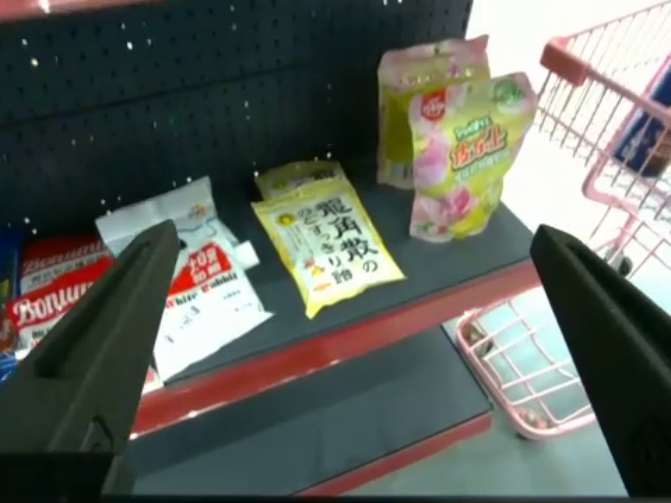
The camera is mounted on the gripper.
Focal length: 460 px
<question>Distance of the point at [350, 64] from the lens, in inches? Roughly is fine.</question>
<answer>25 in</answer>
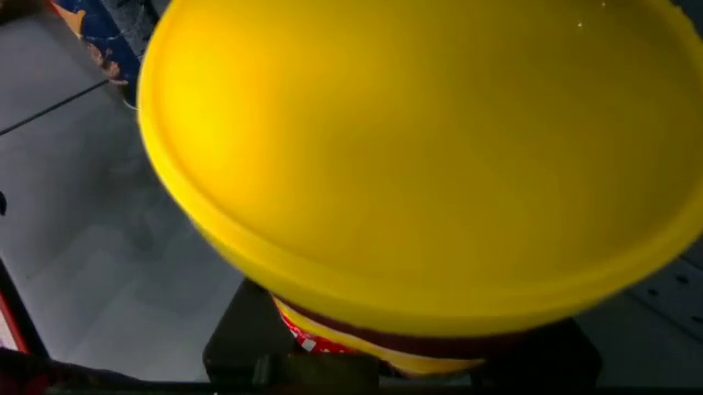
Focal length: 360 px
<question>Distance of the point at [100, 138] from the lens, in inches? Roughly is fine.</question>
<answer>12 in</answer>
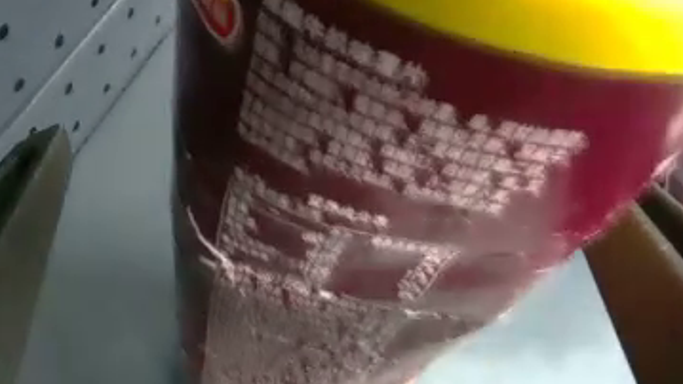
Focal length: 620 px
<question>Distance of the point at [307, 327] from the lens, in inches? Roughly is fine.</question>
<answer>4 in</answer>
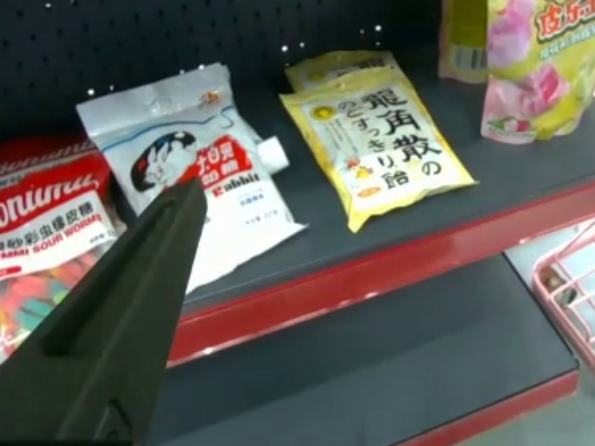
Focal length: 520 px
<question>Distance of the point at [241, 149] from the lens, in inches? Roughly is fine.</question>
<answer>19 in</answer>
